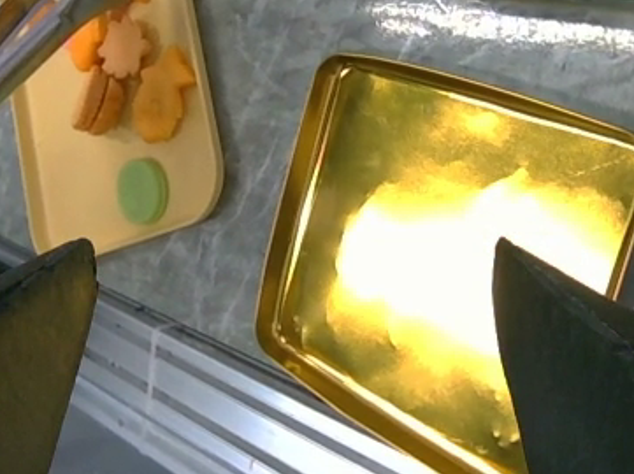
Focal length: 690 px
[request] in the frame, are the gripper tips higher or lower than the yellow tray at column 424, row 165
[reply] lower
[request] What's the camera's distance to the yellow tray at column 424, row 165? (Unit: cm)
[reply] 33.9
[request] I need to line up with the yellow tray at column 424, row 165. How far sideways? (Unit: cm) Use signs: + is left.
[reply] -5.8
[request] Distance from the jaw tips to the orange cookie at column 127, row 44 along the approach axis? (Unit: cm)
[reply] 27.9
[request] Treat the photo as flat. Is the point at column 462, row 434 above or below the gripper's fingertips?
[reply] below
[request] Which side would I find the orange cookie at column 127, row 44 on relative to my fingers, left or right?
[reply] left
